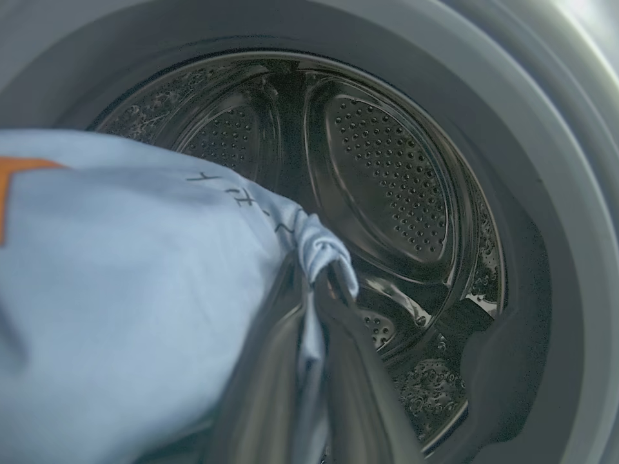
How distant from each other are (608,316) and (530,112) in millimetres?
81

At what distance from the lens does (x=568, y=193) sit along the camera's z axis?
4.39 inches

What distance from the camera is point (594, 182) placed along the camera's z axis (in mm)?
108

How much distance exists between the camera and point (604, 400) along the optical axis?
114mm

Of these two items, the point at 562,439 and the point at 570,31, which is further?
the point at 562,439

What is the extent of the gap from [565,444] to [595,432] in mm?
13

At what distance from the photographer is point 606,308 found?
0.111m

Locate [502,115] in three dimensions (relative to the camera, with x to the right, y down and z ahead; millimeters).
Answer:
(77, -47, 122)

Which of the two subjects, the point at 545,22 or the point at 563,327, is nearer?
the point at 545,22

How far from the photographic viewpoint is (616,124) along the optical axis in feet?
0.323

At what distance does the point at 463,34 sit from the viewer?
0.363ft

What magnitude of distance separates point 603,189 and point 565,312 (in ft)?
0.181

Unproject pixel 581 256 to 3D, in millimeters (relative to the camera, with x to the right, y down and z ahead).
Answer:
(102, 9, 113)

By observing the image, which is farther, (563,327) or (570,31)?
(563,327)

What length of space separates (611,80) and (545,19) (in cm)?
3.0

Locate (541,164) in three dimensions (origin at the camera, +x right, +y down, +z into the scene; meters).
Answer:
(0.091, -0.027, 0.119)

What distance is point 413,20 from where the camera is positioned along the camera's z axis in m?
0.113

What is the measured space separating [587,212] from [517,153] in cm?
3.5

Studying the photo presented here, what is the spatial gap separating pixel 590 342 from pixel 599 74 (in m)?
0.100

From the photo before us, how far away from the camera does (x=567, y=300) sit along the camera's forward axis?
12.8 centimetres

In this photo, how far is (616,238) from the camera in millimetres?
106
